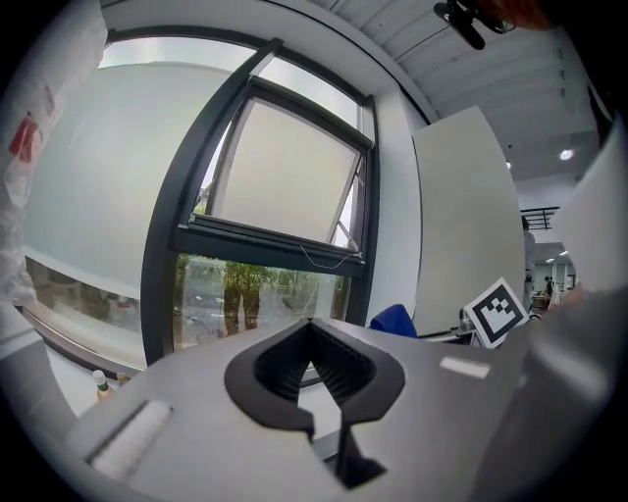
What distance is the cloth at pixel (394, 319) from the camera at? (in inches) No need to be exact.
8 in
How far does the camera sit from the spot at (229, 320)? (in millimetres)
590 mm
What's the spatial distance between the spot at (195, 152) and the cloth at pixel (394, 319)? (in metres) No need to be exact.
0.71 m
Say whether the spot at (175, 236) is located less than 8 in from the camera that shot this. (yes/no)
no
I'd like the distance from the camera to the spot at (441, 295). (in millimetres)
463 mm
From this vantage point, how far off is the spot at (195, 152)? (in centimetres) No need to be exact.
37 cm
